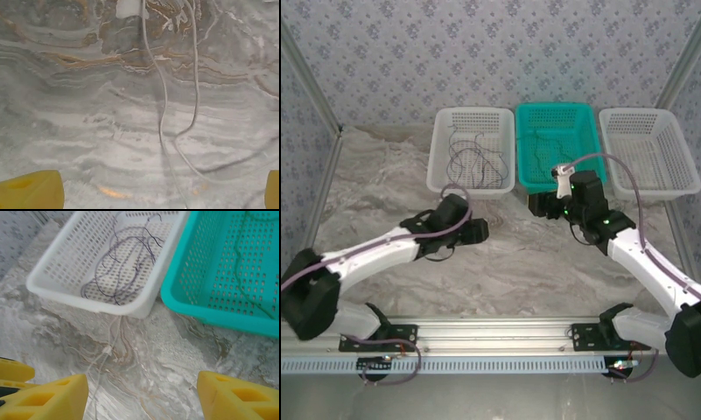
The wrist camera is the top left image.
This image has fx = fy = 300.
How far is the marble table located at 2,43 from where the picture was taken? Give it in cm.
16.1 centimeters
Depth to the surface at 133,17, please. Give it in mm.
185 millimeters
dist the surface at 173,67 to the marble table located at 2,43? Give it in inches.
4.0 inches
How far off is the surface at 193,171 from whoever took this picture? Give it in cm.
20.2 centimeters
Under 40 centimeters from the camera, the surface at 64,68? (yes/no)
Yes
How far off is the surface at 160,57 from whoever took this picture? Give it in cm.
19.2 centimeters
